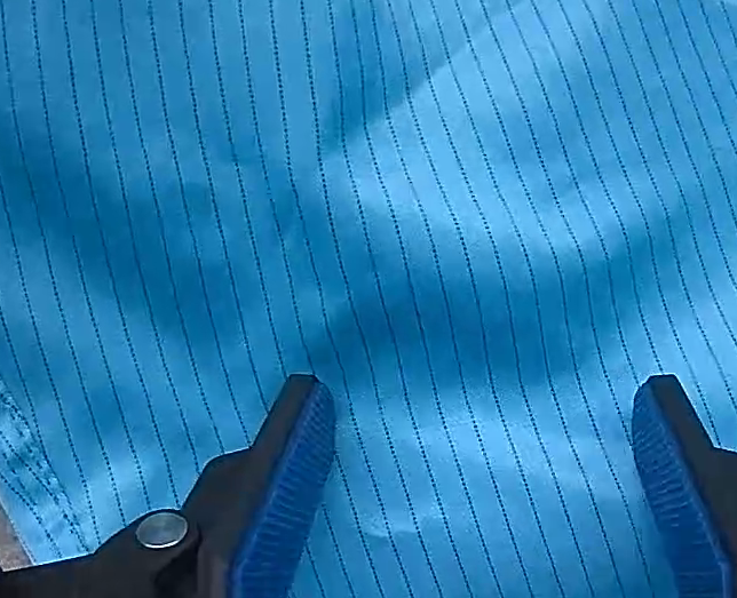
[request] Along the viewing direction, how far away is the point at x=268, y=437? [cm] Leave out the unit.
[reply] 10.0
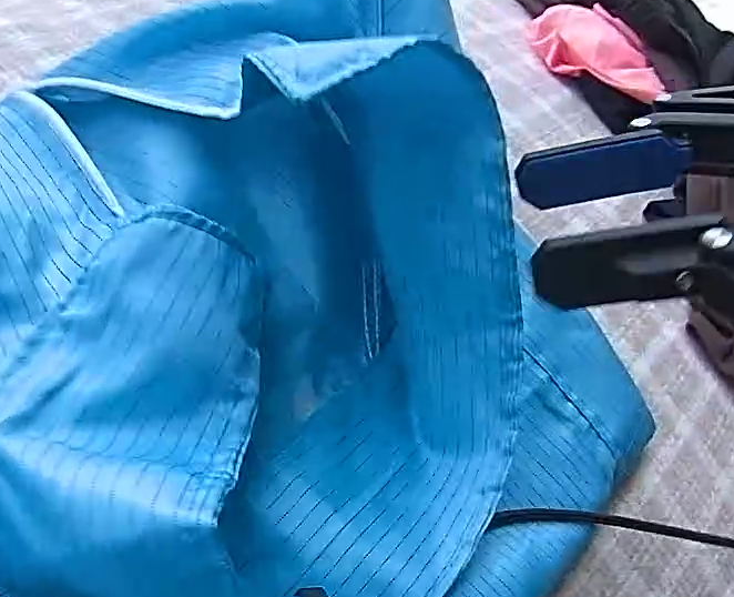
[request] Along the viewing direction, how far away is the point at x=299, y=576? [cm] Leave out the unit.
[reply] 18.2
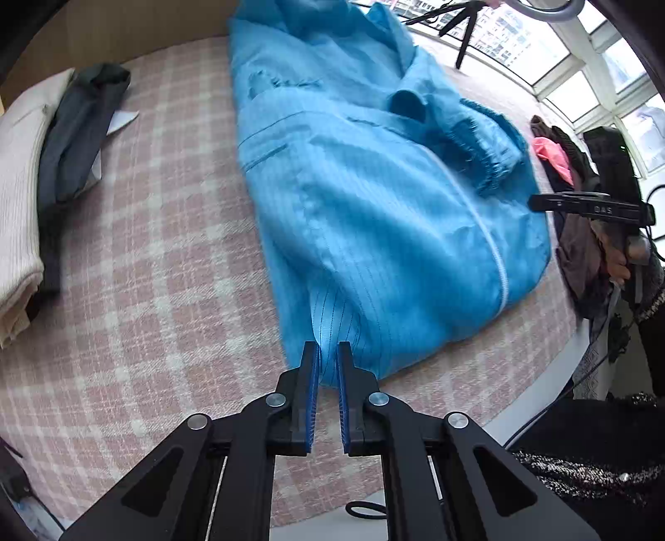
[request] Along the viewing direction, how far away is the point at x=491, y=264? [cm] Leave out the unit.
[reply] 14.8
